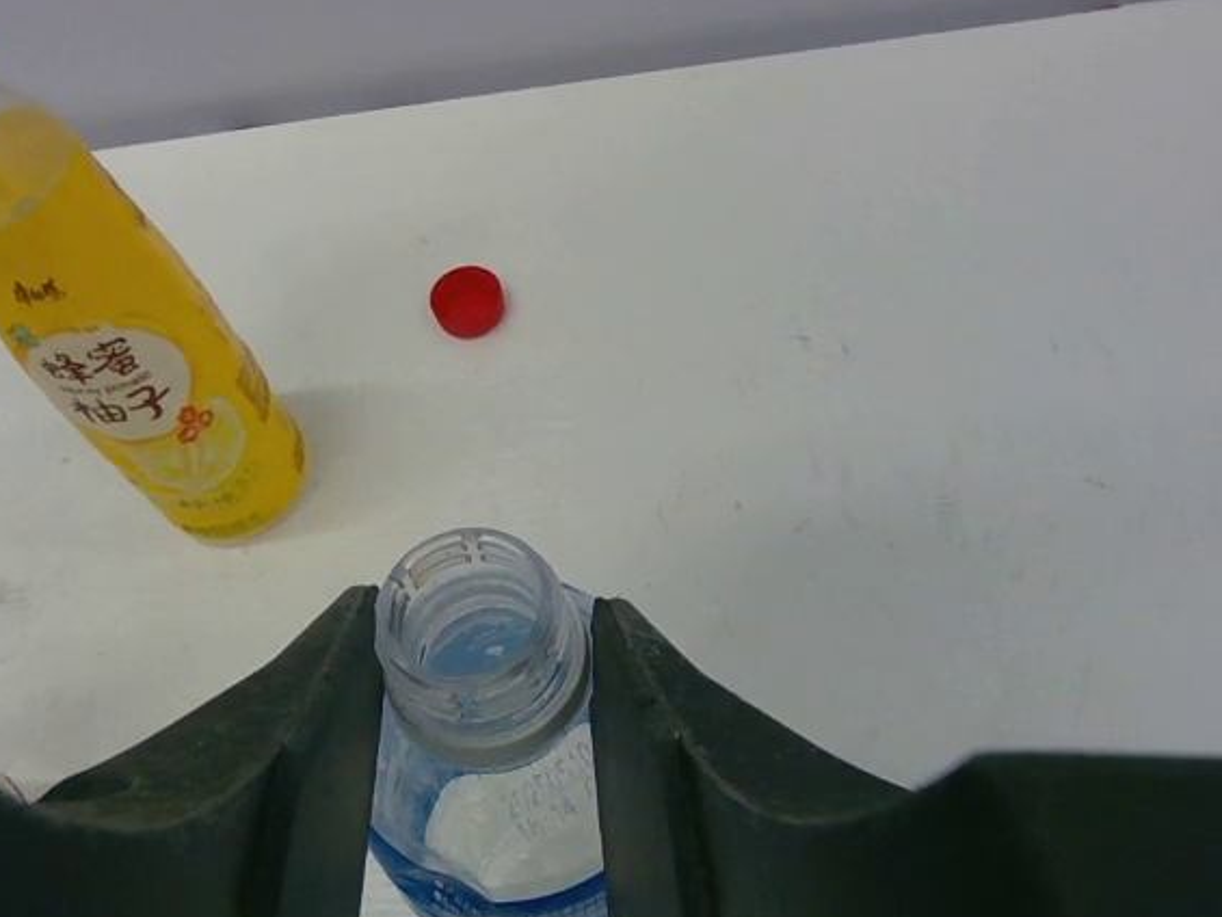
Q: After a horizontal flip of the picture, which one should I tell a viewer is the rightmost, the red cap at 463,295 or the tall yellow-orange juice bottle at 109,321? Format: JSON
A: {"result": "the tall yellow-orange juice bottle"}
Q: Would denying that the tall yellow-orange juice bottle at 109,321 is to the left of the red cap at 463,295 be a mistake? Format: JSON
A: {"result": "yes"}
